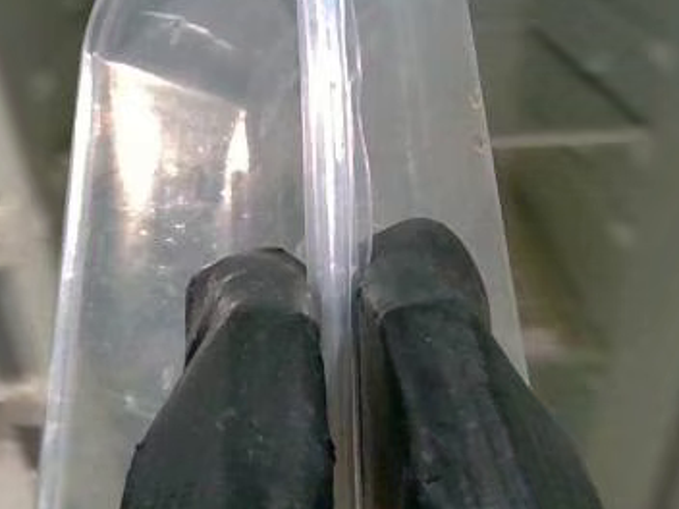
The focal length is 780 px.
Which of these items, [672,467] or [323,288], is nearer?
[323,288]

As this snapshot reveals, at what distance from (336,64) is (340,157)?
0.50 inches

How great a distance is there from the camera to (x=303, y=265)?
0.298 feet

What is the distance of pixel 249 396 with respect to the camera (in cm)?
6.3

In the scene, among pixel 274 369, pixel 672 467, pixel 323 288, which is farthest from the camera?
pixel 672 467

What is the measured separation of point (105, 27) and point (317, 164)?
0.110 m

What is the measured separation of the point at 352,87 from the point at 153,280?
0.081 m

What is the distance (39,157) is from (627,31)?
1.258 ft

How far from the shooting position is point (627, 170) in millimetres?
525

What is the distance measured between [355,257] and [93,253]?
89 mm

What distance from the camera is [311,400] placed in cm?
6.4

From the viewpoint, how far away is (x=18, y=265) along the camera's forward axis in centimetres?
43.1

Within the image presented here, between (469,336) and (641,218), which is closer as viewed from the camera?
(469,336)

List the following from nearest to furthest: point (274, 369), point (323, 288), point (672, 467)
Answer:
point (274, 369) → point (323, 288) → point (672, 467)

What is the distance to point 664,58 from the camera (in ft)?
1.569

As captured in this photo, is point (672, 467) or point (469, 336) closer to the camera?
point (469, 336)

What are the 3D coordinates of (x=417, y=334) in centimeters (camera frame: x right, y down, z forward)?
(0.7, 0.7, 7.1)

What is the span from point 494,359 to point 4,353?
17.28 inches

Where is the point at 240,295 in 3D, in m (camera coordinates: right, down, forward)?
(-0.010, 0.004, 0.078)

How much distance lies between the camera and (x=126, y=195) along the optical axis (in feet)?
0.557

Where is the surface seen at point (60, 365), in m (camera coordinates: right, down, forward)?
(-0.054, 0.021, 0.147)

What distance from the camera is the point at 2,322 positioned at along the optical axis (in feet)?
1.440

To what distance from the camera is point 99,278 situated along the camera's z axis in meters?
0.159
